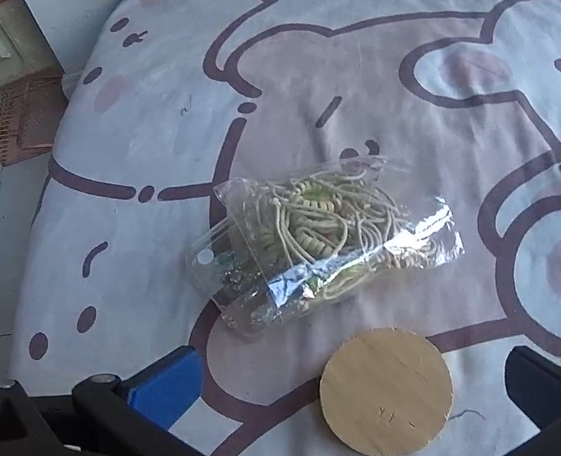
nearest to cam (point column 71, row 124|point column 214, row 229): point column 214, row 229
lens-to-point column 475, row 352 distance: 22.5 cm
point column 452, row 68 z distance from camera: 33.0 cm
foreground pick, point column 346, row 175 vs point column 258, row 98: point column 346, row 175
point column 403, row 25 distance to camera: 36.8 cm
